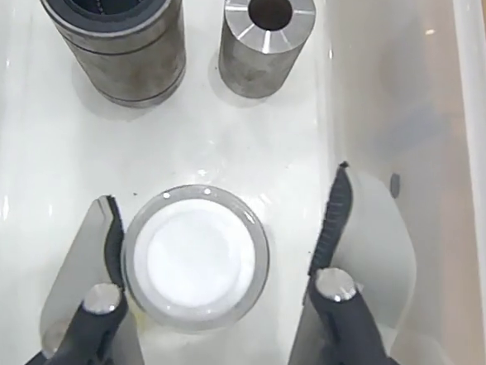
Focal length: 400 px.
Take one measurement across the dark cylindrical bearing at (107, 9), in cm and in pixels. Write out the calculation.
Real size: about 4.6 cm
Edges: (48, 14), (181, 5)
Size in pixels = sqrt((181 - 48)^2 + (14 - 5)^2) = 133 px
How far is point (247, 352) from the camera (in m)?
0.194
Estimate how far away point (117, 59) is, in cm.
15.2
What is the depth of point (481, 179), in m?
0.111
